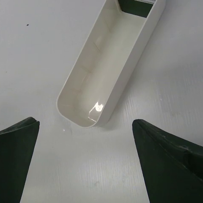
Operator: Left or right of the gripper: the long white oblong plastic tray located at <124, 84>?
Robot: Right
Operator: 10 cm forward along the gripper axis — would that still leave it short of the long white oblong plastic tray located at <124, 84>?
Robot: Yes
